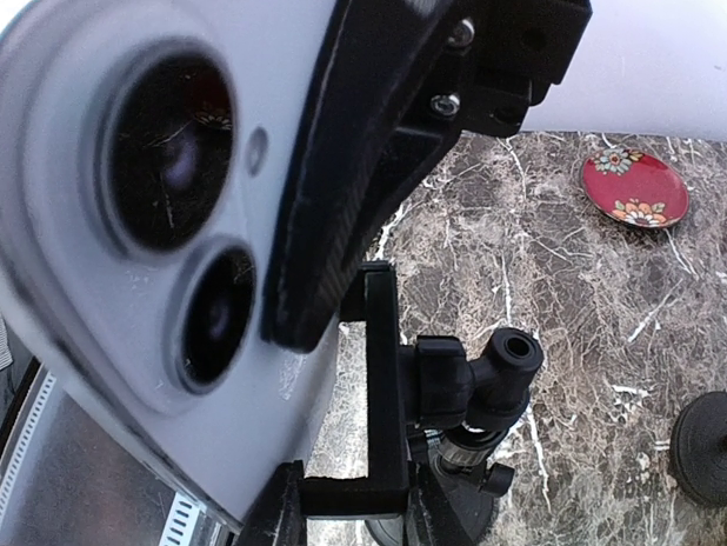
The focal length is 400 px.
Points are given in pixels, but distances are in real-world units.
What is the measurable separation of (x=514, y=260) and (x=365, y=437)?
0.839ft

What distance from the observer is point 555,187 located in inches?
19.57

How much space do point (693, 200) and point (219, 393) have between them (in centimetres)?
61.1

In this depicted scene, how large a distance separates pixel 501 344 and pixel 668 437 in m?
0.322

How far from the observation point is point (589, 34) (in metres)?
0.467

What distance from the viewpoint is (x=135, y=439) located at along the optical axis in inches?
1.58

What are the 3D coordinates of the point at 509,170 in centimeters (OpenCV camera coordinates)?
(20.9, -14.6, 53.7)

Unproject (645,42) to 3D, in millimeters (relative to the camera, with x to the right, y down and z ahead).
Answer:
(432, -349, 443)

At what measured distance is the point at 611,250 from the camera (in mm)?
416

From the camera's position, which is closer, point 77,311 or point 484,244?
point 77,311

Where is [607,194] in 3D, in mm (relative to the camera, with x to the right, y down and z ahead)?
(319, -102, 455)

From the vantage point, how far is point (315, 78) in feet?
0.178

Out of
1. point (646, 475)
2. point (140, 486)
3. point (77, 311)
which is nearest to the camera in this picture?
point (77, 311)

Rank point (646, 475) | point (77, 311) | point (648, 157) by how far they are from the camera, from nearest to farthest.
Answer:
point (77, 311) < point (646, 475) < point (648, 157)

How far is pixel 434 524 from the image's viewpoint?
63mm

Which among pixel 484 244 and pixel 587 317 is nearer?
pixel 587 317

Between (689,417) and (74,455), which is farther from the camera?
(74,455)

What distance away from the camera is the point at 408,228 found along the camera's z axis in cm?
51.5

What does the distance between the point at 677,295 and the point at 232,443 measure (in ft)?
1.561

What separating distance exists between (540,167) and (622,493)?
1.413 ft

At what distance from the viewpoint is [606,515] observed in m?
0.259

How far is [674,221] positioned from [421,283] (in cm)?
33.3

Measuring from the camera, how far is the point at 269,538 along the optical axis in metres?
0.060
